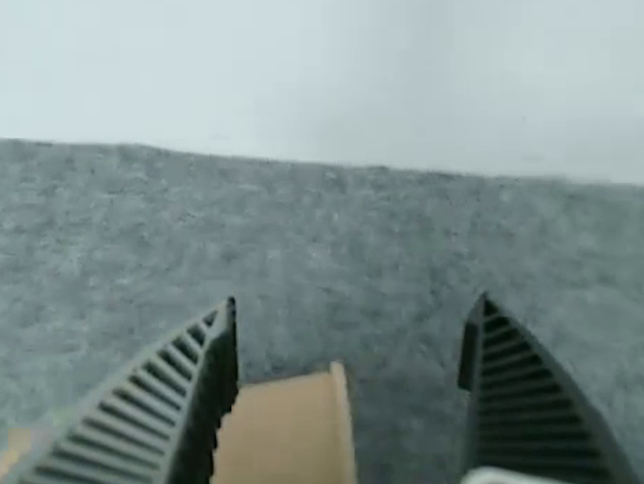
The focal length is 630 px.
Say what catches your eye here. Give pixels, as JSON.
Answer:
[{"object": "tan cup", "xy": [287, 463]}]

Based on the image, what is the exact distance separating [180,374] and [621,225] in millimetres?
199

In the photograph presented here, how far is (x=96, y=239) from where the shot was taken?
0.718ft

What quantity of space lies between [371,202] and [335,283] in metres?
0.037

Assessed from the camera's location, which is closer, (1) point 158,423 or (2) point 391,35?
(1) point 158,423

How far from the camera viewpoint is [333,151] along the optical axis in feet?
0.804

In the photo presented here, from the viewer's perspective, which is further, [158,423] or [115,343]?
[115,343]

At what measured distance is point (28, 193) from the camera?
0.738 ft

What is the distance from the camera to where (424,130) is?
0.788 feet

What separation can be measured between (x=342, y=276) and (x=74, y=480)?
14.7cm

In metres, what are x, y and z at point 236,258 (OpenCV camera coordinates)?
(-0.030, 0.006, 0.221)

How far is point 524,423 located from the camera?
0.092m

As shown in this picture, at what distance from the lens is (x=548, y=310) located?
22.4 cm

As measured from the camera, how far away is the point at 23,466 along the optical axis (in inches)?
3.29

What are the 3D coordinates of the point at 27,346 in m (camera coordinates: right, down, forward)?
(-0.094, 0.033, 0.200)

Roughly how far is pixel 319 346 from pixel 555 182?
0.118 m

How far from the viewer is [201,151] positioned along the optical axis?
9.59 inches
